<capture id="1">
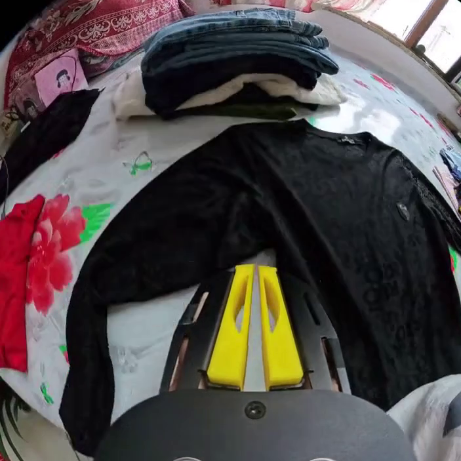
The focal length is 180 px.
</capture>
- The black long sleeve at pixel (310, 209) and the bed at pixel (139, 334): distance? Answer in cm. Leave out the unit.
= 29.7
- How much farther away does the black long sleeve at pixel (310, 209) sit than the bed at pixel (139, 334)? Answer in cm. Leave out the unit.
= 7.2
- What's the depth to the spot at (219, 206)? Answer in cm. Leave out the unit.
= 25.2
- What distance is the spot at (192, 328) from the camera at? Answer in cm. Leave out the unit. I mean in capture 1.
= 7.4
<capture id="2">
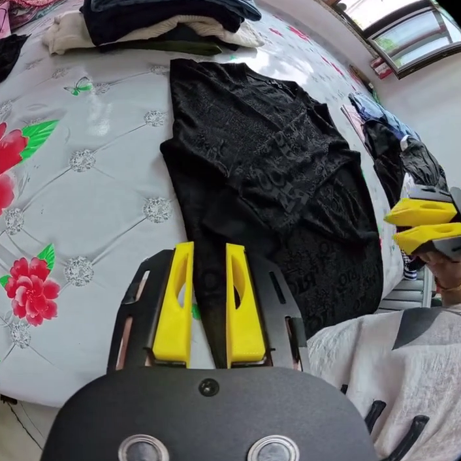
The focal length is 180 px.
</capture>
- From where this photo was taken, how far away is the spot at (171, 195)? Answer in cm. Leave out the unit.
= 23.3
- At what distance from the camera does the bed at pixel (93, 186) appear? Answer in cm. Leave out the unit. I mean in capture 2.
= 18.7
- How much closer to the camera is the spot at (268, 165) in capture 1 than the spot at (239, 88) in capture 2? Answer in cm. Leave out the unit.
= 4.9
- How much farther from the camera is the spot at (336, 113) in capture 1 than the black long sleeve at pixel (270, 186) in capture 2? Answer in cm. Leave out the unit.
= 12.1
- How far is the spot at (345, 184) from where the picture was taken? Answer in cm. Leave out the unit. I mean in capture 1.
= 29.5
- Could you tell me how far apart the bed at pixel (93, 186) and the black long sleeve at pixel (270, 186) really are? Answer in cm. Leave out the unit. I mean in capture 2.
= 25.9
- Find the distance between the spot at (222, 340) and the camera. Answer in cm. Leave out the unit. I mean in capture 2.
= 21.4
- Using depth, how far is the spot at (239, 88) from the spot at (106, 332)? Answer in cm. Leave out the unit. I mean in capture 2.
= 49.2
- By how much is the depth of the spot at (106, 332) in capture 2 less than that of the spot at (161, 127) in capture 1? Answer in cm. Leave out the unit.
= 18.4
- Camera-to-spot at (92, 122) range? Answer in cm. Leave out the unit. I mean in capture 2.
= 19.4
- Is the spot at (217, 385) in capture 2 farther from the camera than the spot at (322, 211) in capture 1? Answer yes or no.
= no
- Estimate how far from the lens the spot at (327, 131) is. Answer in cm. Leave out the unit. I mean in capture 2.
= 45.7
